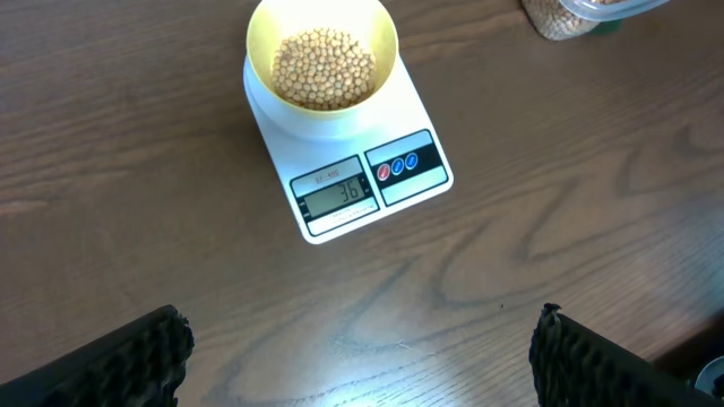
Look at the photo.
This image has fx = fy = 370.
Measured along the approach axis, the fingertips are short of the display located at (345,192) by 0.232 m.
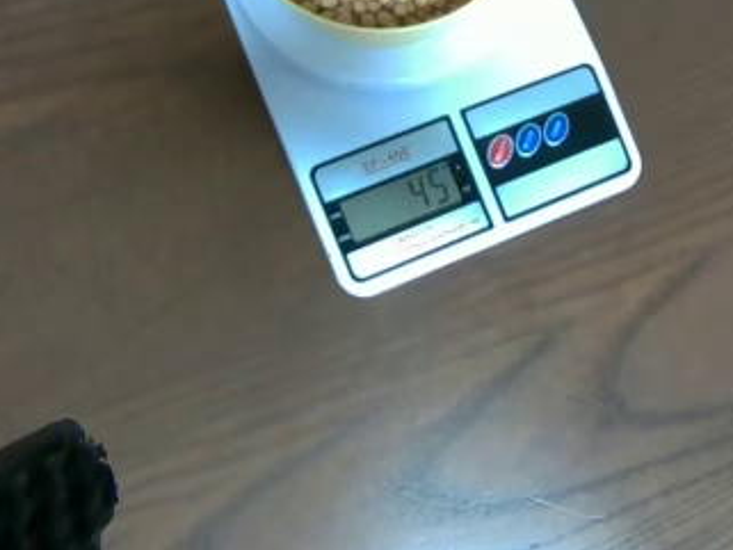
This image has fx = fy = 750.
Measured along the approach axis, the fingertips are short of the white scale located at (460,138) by 0.246 m.
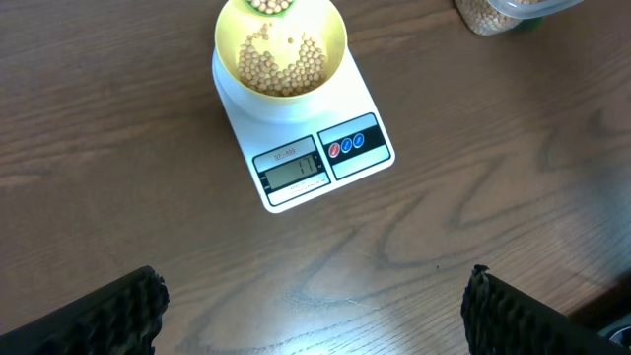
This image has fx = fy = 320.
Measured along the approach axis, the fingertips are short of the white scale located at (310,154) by 0.241 m.
